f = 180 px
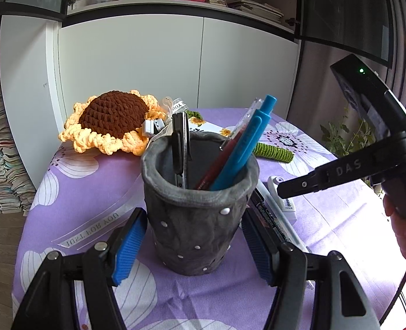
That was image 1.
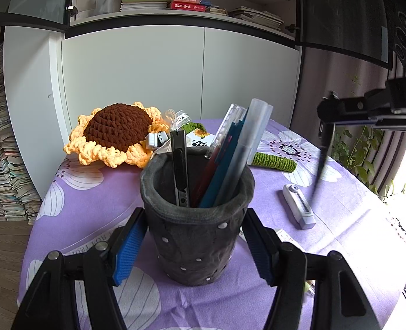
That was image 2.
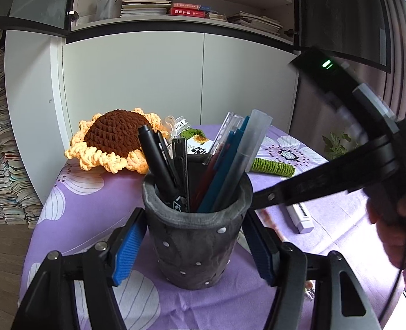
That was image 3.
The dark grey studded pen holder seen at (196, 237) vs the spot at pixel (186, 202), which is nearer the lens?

the dark grey studded pen holder seen at (196, 237)

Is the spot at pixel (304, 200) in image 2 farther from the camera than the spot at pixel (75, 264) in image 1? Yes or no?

yes

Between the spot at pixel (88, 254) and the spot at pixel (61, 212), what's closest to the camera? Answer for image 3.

the spot at pixel (88, 254)

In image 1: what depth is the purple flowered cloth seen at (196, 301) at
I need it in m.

0.111 meters

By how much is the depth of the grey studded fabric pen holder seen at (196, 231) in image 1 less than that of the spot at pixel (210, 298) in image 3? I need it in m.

0.034 meters

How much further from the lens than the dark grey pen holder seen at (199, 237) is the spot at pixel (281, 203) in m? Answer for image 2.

0.138 meters

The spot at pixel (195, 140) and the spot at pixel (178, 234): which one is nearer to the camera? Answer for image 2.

the spot at pixel (178, 234)

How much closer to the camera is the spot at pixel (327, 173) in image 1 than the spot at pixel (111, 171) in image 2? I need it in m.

0.159 meters

